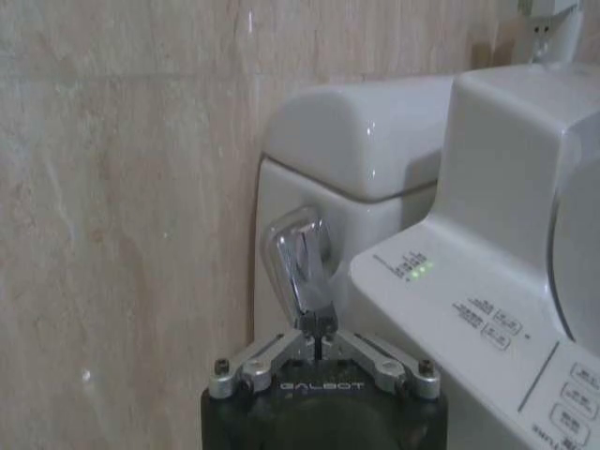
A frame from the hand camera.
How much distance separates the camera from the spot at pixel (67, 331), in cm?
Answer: about 28.1 cm
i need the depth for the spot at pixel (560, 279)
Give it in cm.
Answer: about 16.5 cm
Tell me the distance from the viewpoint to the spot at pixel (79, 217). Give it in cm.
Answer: about 26.5 cm
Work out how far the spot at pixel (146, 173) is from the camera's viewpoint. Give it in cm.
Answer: about 29.2 cm
